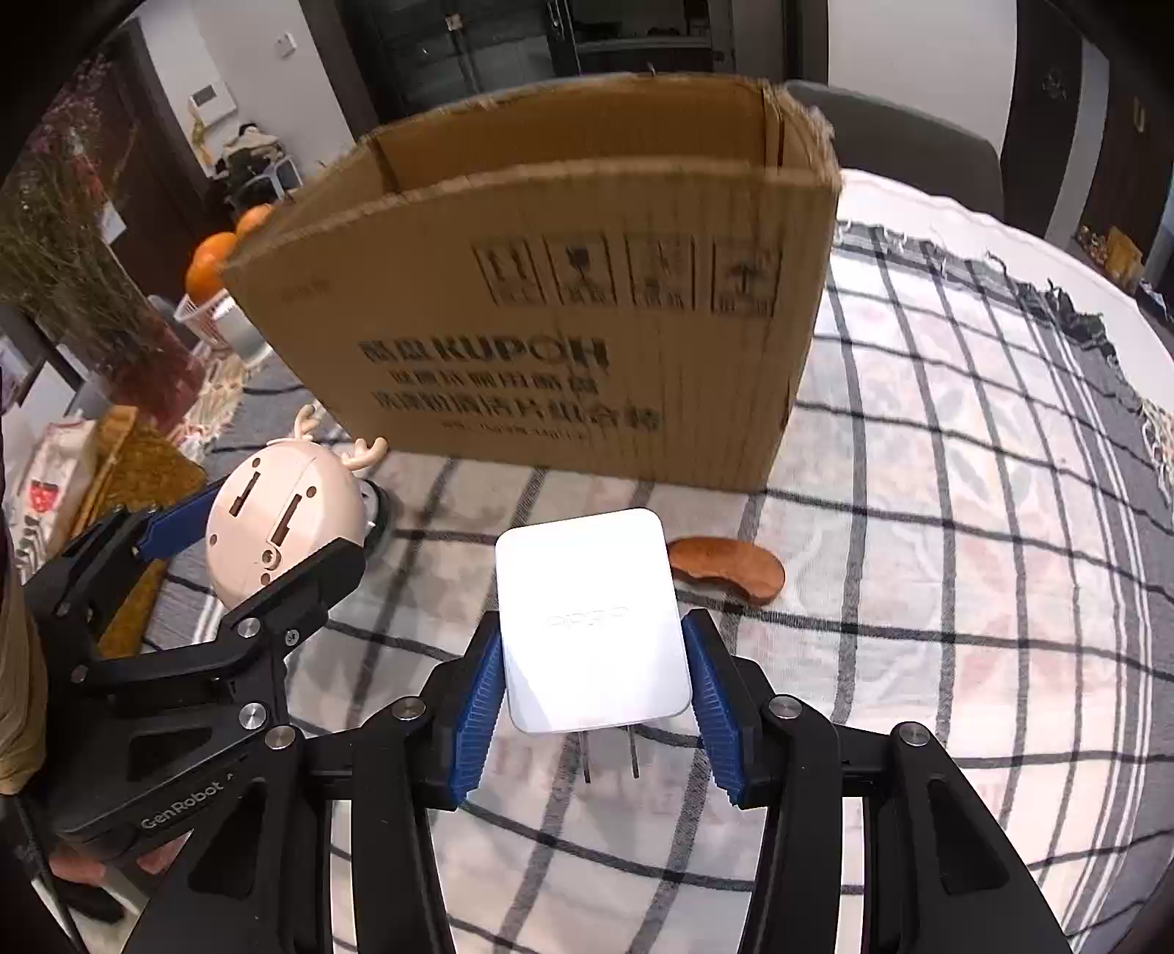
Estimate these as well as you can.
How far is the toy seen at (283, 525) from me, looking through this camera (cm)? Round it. 12 centimetres
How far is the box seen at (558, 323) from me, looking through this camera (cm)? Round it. 13 centimetres
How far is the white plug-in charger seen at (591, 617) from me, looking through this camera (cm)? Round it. 11 centimetres
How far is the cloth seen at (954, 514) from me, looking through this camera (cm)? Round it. 18 centimetres
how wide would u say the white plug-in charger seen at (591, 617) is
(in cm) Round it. 4 centimetres
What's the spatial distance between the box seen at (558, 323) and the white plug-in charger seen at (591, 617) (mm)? 86 millimetres
